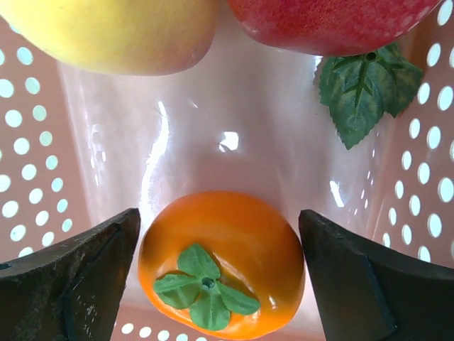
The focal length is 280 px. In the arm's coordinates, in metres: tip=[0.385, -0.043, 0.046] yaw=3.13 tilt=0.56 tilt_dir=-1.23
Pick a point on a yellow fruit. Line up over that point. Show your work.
Yellow fruit: at (114, 33)
Going straight down, the gripper lands at: (219, 210)
Offset right in the image ≈ -0.027 m
Offset up in the image ≈ 0.082 m
Image right, in the arm's axes = (cos(yaw), sin(yaw)) = (cos(3.13), sin(3.13)) = (-1.000, 0.012)
Image up, in the arm's axes = (-sin(yaw), cos(yaw)) = (-0.012, -1.000)
Move = offset right × image right + offset up × image up = -0.027 × (-1.000, 0.012) + 0.082 × (-0.012, -1.000) = (0.026, -0.082) m
Target = tip + move = (0.385, -0.043) + (0.026, -0.082) = (0.411, -0.125) m
Distance to move = √(0.026² + (-0.082)²) = 0.086 m
Lined up before the move (within 0.02 m)? 0.086 ≥ 0.02, so no
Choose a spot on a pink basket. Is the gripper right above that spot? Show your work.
Pink basket: at (213, 136)
Going straight down, the gripper lands at: (219, 210)
Offset right in the image ≈ -0.010 m
Offset up in the image ≈ 0.035 m
Image right, in the arm's axes = (cos(yaw), sin(yaw)) = (cos(3.13), sin(3.13)) = (-1.000, 0.012)
Image up, in the arm's axes = (-sin(yaw), cos(yaw)) = (-0.012, -1.000)
Move = offset right × image right + offset up × image up = -0.010 × (-1.000, 0.012) + 0.035 × (-0.012, -1.000) = (0.010, -0.035) m
Target = tip + move = (0.385, -0.043) + (0.010, -0.035) = (0.395, -0.078) m
Distance to move = √(0.010² + (-0.035)²) = 0.036 m
Lined up (within 0.02 m)? 0.036 ≥ 0.02, so no
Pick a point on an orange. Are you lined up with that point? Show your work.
Orange: at (221, 259)
Going straight down, the gripper lands at: (219, 210)
Offset right in the image ≈ 0.008 m
Offset up in the image ≈ -0.005 m
Image right, in the arm's axes = (cos(yaw), sin(yaw)) = (cos(3.13), sin(3.13)) = (-1.000, 0.012)
Image up, in the arm's axes = (-sin(yaw), cos(yaw)) = (-0.012, -1.000)
Move = offset right × image right + offset up × image up = 0.008 × (-1.000, 0.012) + (-0.005) × (-0.012, -1.000) = (-0.008, 0.005) m
Target = tip + move = (0.385, -0.043) + (-0.008, 0.005) = (0.377, -0.038) m
Distance to move = √((-0.008)² + 0.005²) = 0.009 m
Lined up (within 0.02 m)? 0.009 < 0.02, so yes
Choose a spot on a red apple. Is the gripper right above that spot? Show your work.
Red apple: at (333, 21)
Going straight down, the gripper lands at: (219, 210)
Offset right in the image ≈ 0.041 m
Offset up in the image ≈ 0.084 m
Image right, in the arm's axes = (cos(yaw), sin(yaw)) = (cos(3.13), sin(3.13)) = (-1.000, 0.012)
Image up, in the arm's axes = (-sin(yaw), cos(yaw)) = (-0.012, -1.000)
Move = offset right × image right + offset up × image up = 0.041 × (-1.000, 0.012) + 0.084 × (-0.012, -1.000) = (-0.042, -0.084) m
Target = tip + move = (0.385, -0.043) + (-0.042, -0.084) = (0.343, -0.127) m
Distance to move = √((-0.042)² + (-0.084)²) = 0.094 m
Lined up (within 0.02 m)? 0.094 ≥ 0.02, so no
